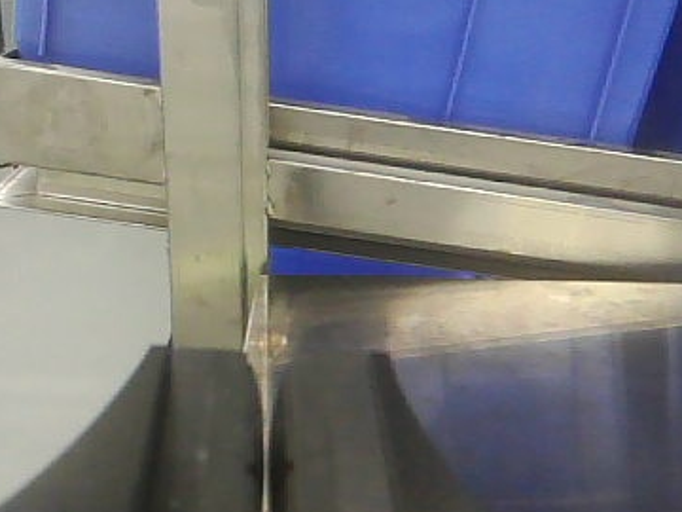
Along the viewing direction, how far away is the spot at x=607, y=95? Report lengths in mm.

670 millimetres

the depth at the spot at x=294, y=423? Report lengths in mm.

98 millimetres

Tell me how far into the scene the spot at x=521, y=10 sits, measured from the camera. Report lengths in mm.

650 millimetres

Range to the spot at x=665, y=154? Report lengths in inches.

26.6 inches

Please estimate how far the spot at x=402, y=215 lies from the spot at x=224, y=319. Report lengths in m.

0.137 metres

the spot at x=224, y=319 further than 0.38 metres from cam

yes

